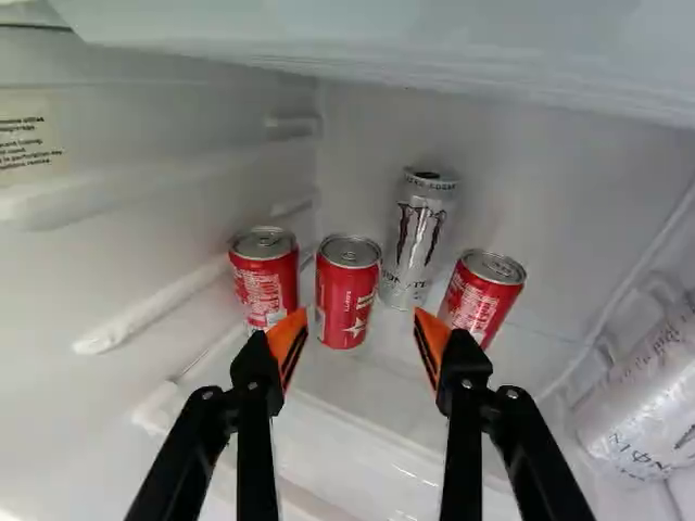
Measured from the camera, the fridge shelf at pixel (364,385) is 40.7 cm away.
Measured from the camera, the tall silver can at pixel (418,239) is 25.9 cm away.
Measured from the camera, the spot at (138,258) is 16.4 cm away.
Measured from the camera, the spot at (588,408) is 19.4 cm away.
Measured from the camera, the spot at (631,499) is 19.1 cm away.
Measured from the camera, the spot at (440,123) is 26.5 cm away.
